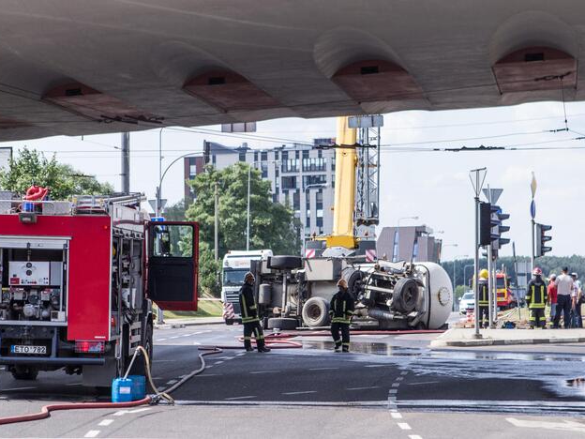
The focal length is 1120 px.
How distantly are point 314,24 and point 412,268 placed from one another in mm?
17794

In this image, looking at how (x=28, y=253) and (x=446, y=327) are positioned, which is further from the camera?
(x=446, y=327)

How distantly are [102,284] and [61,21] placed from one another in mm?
4499

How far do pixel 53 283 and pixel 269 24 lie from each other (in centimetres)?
524

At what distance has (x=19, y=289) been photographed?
16121 mm

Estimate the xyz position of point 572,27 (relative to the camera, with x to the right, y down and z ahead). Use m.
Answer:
(4.37, -3.00, 17.54)

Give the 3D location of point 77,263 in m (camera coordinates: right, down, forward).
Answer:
(-3.03, 0.61, 15.79)

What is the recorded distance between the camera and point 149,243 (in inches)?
735

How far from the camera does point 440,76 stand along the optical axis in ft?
69.8

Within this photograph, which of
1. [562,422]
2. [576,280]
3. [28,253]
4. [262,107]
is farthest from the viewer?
[576,280]

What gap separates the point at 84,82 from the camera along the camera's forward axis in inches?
873

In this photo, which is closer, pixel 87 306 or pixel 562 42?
pixel 87 306

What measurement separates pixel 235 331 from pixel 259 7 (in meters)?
23.1

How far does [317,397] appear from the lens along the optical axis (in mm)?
16346

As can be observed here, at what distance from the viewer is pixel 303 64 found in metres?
20.4

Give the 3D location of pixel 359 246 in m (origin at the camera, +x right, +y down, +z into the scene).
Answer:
(2.43, 0.97, 40.67)

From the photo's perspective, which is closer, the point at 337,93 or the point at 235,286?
the point at 337,93

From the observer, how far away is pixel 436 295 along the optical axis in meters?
35.1

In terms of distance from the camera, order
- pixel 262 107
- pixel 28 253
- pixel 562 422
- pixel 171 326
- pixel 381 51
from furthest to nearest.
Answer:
pixel 171 326, pixel 262 107, pixel 381 51, pixel 28 253, pixel 562 422

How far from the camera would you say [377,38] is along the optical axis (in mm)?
18585

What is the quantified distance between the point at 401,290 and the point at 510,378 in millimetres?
14486

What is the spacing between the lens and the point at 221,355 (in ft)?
81.8

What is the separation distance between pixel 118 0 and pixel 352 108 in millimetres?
9018
